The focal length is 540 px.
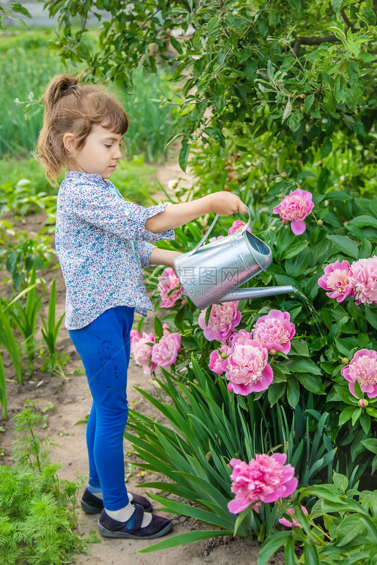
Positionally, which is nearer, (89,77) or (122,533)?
(122,533)

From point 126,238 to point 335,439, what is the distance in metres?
0.81

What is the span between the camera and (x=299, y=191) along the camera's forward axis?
1.69 metres

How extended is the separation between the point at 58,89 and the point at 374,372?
1.14 metres

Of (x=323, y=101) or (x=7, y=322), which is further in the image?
(x=7, y=322)

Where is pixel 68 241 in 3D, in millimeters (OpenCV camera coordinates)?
(-331, -114, 1486)

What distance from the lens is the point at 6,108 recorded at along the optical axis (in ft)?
14.6

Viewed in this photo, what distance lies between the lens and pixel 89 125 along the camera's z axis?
1.43 m

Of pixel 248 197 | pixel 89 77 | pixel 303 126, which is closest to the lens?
pixel 303 126

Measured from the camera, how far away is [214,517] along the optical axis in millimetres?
1376

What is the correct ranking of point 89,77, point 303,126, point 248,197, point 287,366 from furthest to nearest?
point 248,197, point 89,77, point 303,126, point 287,366

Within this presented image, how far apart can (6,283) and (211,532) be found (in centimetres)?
226

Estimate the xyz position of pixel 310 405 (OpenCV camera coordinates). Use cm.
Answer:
(35, 35, 154)

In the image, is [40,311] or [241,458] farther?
[40,311]

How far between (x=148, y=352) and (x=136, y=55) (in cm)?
111

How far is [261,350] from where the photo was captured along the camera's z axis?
1366mm

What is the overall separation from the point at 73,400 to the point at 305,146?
4.75ft

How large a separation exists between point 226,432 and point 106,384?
0.36 meters

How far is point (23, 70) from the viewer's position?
5582 mm

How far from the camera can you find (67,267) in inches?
58.6

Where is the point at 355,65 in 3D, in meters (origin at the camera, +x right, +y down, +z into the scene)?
(0.42, -0.55, 1.37)

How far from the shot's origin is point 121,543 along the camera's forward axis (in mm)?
1594

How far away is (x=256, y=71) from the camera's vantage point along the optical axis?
1657mm
